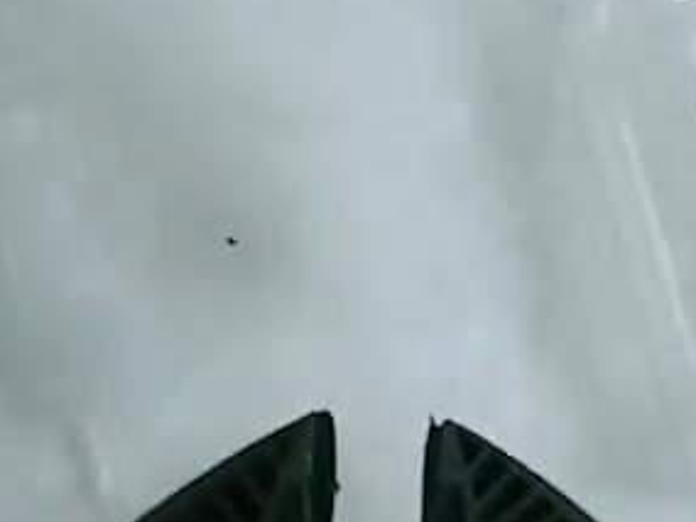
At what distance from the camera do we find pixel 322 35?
0.478 feet

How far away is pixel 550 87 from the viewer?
14.5 centimetres

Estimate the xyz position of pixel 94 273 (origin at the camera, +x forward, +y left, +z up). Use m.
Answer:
(0.158, 0.036, -0.002)

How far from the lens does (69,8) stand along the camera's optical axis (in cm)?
14.8

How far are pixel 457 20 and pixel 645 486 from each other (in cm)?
7.3

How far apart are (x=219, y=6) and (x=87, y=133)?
0.025m

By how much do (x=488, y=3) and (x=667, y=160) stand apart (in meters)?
0.031

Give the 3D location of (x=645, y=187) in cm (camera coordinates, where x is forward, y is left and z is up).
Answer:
(14.8, -4.0, 1.0)

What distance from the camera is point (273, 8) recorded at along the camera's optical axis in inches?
5.72

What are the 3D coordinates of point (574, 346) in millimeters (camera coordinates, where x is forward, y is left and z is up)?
(155, -32, -12)

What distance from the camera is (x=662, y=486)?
160 millimetres

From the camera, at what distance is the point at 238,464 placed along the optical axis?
0.126m

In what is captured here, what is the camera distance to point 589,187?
14.8 cm

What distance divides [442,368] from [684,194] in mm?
41

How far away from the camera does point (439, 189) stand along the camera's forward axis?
0.150m

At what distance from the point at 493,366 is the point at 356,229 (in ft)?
0.092

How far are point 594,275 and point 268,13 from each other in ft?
0.184

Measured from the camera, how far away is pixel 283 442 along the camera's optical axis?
5.13 inches
